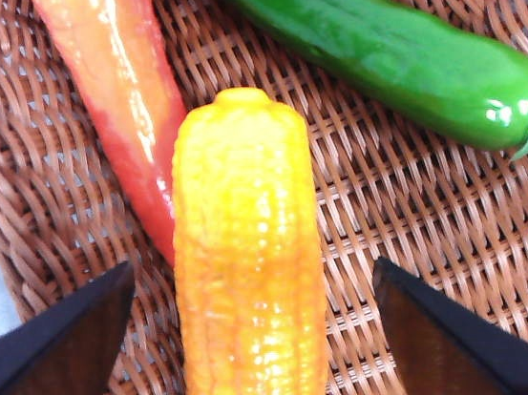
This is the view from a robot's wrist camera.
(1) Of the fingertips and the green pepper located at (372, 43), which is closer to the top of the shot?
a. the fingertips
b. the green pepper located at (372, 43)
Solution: b
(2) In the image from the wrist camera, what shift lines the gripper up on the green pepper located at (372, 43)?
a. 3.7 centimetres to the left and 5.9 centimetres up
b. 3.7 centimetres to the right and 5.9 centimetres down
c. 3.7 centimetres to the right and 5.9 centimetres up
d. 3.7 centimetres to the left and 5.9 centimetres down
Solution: c
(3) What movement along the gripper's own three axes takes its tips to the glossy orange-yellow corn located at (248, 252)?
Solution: 0.3 centimetres to the left, 0.5 centimetres up and 0.1 centimetres forward
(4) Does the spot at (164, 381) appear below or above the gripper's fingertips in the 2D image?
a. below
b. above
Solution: a
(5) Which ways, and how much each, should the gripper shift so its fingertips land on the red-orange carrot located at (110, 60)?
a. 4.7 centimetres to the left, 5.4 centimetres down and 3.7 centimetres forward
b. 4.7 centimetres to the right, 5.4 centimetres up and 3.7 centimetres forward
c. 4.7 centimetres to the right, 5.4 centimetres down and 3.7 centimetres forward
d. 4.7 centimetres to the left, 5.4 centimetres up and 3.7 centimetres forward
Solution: d
